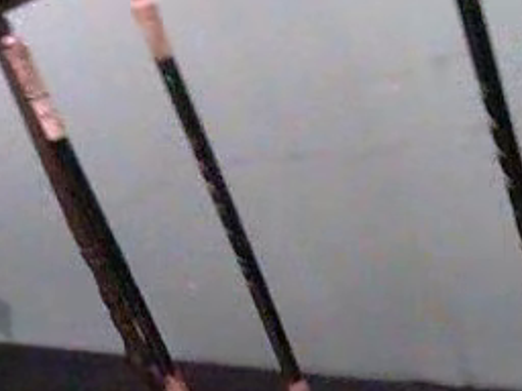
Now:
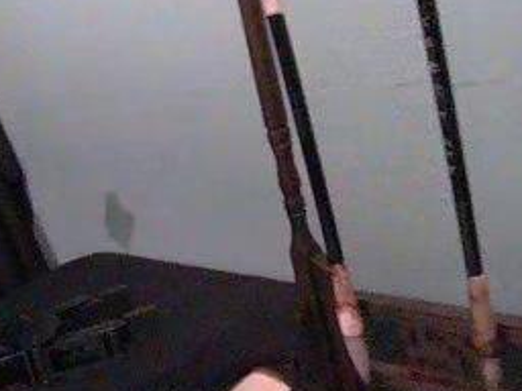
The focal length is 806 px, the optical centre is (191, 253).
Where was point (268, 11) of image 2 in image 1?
[51, 137]
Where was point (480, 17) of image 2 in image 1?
[291, 95]
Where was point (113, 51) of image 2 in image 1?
out of view
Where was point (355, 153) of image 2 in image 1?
[204, 232]
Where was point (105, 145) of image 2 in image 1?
out of view
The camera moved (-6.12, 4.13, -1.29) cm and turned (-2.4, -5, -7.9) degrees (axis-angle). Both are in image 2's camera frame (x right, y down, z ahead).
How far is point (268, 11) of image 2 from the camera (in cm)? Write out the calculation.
In image 1: (51, 137)
Lens distortion: small
Without the rotation = (51, 137) rotated by (2.4, 5, 7.9) degrees = (141, 90)
Parallax in x = 141 - 268 = -127 px
Pixels from centre = 141 - 191 = -50 px
Depth = (focal length * move right - pixels from centre * move ahead) / parallax = (806 * (-6.12) - (-50) * (-1.29)) / (-127) = (-4932.72 - 64.5) / (-127) = -4997.22 / (-127) = 39.3 cm
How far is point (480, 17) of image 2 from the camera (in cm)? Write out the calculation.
In image 1: (291, 95)
Lens distortion: small
Without the rotation = (291, 95) rotated by (2.4, 5, 7.9) degrees = (388, 77)
Parallax in x = 388 - 480 = -92 px
Pixels from centre = 388 - 191 = 197 px
Depth = (focal length * move right - pixels from centre * move ahead) / parallax = (806 * (-6.12) - 197 * (-1.29)) / (-92) = (-4932.72 - (-254.13)) / (-92) = -4678.59 / (-92) = 50.9 cm
